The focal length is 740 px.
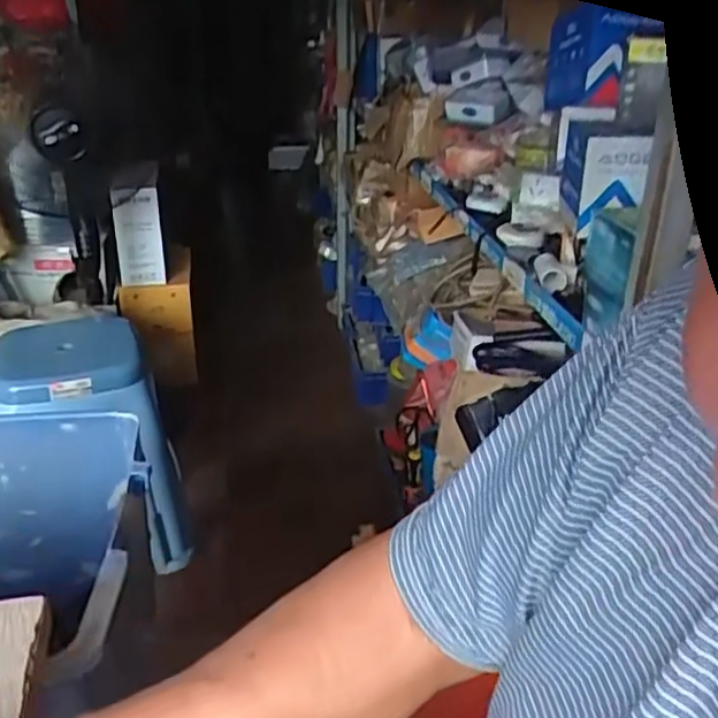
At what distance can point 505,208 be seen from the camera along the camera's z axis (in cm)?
113.2

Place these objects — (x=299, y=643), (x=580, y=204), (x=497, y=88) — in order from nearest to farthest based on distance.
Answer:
(x=299, y=643), (x=580, y=204), (x=497, y=88)

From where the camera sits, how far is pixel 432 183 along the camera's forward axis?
1.33 m

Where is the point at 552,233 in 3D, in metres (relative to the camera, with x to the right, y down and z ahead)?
(0.271, -0.176, 1.038)

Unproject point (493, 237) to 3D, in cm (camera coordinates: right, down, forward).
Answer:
(17.6, -15.9, 97.4)

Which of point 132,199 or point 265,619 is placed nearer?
point 265,619

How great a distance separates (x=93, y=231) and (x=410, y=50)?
3.176 feet

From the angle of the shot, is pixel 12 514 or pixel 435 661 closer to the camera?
pixel 435 661

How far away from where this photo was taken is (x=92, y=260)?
208.7 cm

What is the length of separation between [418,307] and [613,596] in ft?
4.04

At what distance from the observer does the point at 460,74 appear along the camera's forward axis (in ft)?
4.50

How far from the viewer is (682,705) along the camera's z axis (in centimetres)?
22.7

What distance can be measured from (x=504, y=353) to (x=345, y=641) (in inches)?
28.10

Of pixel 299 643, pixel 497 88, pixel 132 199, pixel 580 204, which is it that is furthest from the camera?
pixel 132 199

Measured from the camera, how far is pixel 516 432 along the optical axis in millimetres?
367

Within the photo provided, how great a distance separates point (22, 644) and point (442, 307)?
37.62 inches

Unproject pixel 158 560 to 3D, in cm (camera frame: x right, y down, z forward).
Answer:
(-43.3, 43.6, 160.4)

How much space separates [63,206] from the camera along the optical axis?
181.9 cm

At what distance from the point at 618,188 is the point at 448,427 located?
0.40 m

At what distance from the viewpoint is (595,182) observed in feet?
2.36

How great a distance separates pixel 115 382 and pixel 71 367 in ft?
0.28

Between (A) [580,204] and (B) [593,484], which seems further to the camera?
(A) [580,204]

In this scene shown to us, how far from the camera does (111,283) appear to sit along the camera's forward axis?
7.271ft
